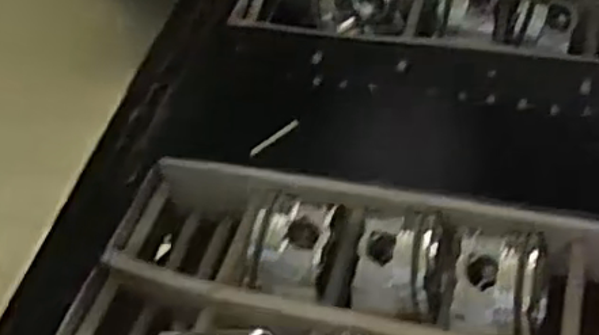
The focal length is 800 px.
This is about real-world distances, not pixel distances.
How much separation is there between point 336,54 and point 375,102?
5.9cm

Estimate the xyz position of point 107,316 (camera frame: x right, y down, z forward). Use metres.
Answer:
(-0.138, 0.108, 0.577)

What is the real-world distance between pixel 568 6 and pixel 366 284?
0.318 metres

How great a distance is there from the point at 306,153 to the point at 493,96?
18.9 cm

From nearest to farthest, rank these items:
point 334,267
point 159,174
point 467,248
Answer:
point 467,248
point 334,267
point 159,174

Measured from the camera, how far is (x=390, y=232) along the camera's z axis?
0.541 m

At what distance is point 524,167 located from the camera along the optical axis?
2.432 ft

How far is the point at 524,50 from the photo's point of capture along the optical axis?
684 mm

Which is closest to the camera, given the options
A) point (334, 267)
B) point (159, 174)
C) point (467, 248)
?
point (467, 248)

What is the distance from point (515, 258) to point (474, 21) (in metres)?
0.262

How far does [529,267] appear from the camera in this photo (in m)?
0.495

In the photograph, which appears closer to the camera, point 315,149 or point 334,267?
point 334,267

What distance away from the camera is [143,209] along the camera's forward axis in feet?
2.061

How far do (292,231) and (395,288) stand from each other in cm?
8.2

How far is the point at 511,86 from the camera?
724 mm

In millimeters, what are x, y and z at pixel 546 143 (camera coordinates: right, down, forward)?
(227, -22, 728)

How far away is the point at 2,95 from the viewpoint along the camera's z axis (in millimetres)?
737

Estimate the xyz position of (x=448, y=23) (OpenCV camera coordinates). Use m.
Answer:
(0.130, -0.125, 0.691)

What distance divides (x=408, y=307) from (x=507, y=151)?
273mm

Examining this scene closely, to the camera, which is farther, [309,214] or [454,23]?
[454,23]

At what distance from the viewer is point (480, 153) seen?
750 millimetres

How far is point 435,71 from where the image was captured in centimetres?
73.7
